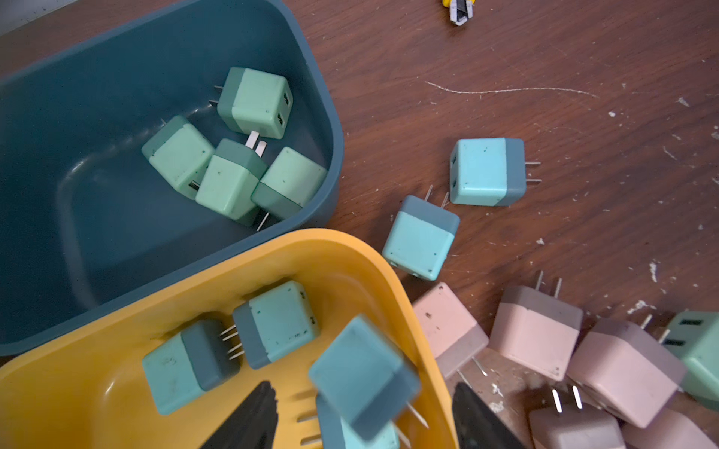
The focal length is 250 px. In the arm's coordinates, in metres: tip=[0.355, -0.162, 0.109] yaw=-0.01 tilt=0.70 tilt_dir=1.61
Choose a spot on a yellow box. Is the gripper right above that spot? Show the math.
Yellow box: at (392, 280)
Where the gripper would land: (362, 368)
Error right in the image ≈ 0.015 m
Error up in the image ≈ 0.039 m
Image right, in the arm's axes = (cos(yaw), sin(yaw)) = (cos(-0.01), sin(-0.01)) = (1.000, -0.010)
Image up, in the arm's axes = (-sin(yaw), cos(yaw)) = (0.010, 1.000)
Move = error right * image right + error up * image up = 0.015 * (1.000, -0.010) + 0.039 * (0.010, 1.000) = (0.015, 0.039) m
Target = tip + move = (0.355, -0.162) + (0.015, 0.039) = (0.370, -0.123) m
Length of the move = sqrt(0.015^2 + 0.039^2) = 0.042 m
Lined up (within 0.02 m)? 0.042 >= 0.02, so no
